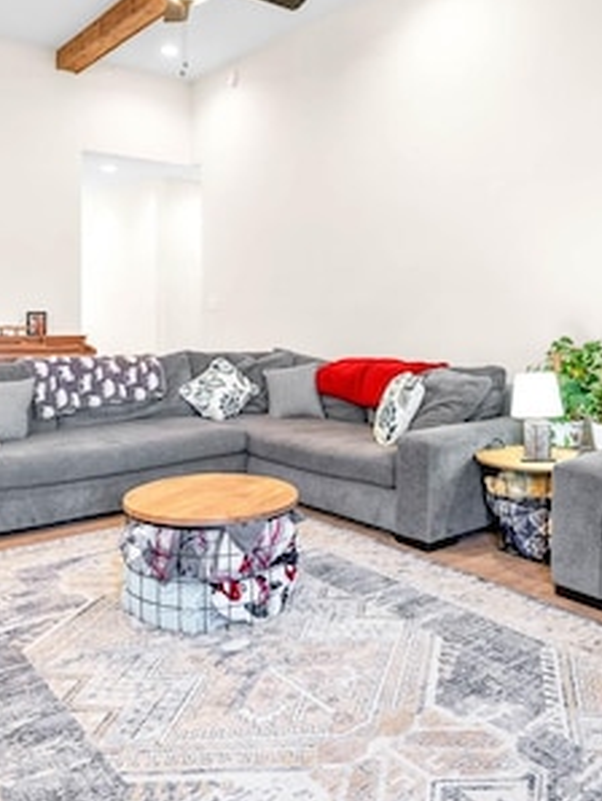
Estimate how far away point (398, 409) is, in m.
4.145
